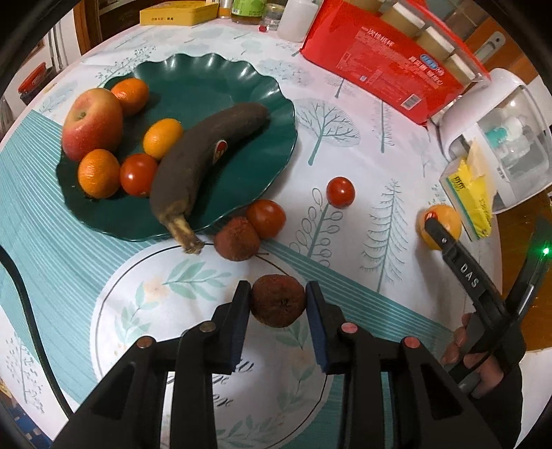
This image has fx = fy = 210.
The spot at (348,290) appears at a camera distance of 176 mm.
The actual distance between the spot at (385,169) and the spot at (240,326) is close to 251 mm.
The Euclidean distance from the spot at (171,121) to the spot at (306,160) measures 133 mm.
